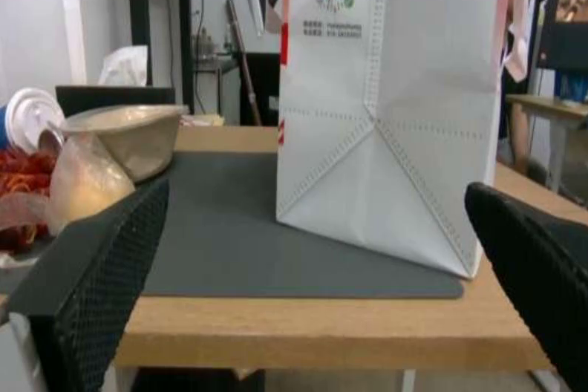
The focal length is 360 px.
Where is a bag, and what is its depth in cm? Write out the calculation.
Position in the image: (395, 83)
Edges: (280, 84), (500, 92)
Apparent size = √((500 - 280)² + (92 - 84)²) = 220 px
Real size ≈ 18.8 cm
Distance from the camera = focal length · real size / apparent size = 360 · 18.8 / 220 = 30.8 cm
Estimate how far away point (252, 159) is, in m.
0.620
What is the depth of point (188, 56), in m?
1.460
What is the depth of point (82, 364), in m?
0.074
